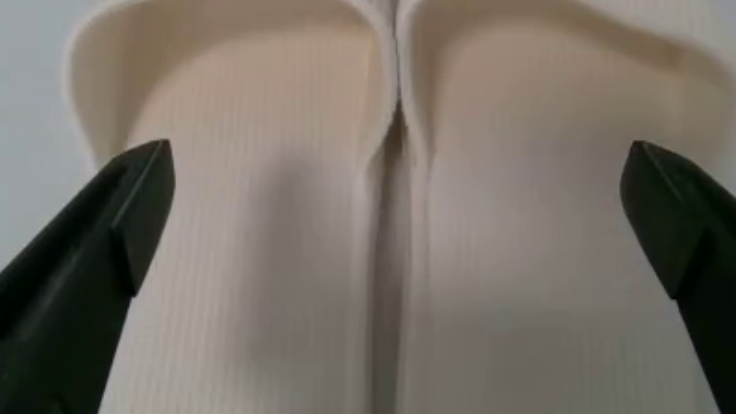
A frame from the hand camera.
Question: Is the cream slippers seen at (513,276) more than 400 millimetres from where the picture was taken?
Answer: No.

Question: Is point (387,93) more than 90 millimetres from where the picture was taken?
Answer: Yes.

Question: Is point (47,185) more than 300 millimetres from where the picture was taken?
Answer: No.

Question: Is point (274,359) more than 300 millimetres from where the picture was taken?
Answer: No.

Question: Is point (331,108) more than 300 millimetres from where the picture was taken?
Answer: No.

